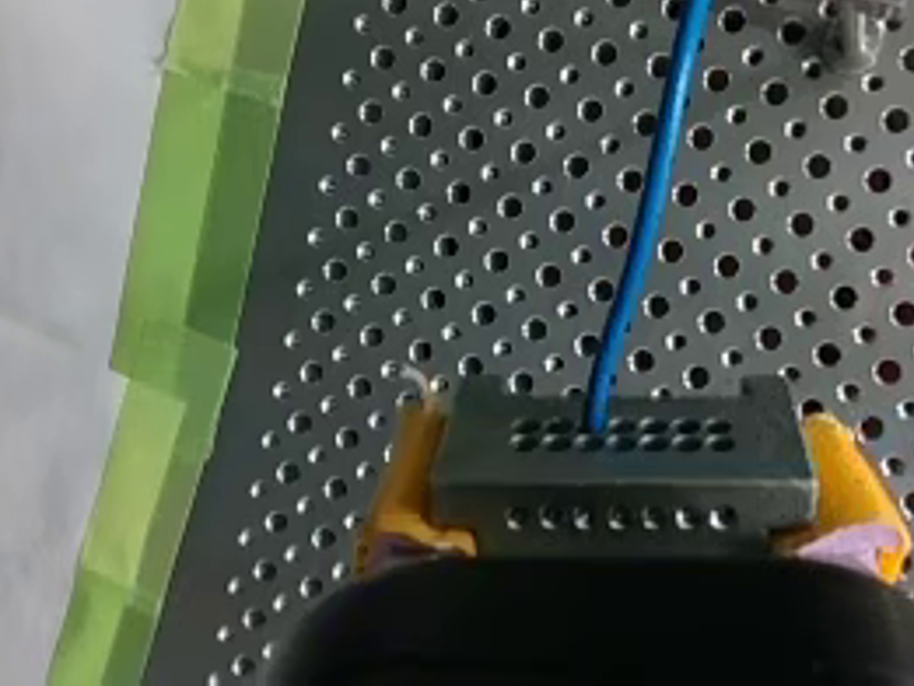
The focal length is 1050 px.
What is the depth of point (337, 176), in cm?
38.8
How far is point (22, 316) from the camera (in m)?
0.426
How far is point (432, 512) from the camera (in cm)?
11.5
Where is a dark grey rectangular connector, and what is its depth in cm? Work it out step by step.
Position in the image: (677, 484)
Endpoints: (435, 467), (810, 467)
Size in pixels = 810 - 435 = 375 px
True size ≈ 4.1 cm
Distance from the camera = focal length * true size / size in pixels = 1050 * 4.1 / 375 = 11.5 cm
